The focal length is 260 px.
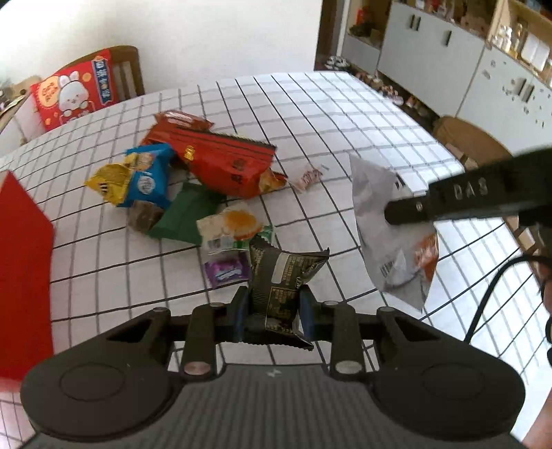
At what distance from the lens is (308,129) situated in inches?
14.21

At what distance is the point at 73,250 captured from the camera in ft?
0.755

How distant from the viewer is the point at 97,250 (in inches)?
9.16

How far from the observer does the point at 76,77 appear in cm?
60.8

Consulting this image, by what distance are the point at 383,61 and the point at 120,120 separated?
244.1 cm

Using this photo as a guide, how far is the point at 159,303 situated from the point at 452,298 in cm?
29.1

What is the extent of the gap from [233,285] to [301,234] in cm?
8.4

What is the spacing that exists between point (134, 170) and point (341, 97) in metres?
0.384

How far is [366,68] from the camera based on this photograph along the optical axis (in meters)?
2.134

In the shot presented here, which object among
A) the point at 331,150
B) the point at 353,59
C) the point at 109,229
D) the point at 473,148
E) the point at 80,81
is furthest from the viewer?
the point at 353,59

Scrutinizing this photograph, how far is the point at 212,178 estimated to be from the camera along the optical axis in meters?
0.234

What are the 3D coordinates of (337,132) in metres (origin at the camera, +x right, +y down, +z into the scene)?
(0.096, -0.147, 0.361)

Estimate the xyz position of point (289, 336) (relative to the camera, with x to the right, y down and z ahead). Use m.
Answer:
(0.008, 0.053, 0.124)

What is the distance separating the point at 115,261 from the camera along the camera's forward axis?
228 millimetres

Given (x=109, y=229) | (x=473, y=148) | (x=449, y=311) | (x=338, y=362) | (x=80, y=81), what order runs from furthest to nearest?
(x=80, y=81) > (x=473, y=148) > (x=109, y=229) > (x=449, y=311) > (x=338, y=362)

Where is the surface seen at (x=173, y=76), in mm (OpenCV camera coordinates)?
(-431, -662, 906)

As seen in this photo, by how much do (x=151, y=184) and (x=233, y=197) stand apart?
90mm

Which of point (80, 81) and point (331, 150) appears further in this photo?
point (80, 81)

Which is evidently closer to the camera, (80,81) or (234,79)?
(234,79)

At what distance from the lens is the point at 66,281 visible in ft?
0.684

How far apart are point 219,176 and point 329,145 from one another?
18.3cm

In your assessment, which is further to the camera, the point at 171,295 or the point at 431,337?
the point at 171,295

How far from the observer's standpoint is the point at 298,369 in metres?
0.060
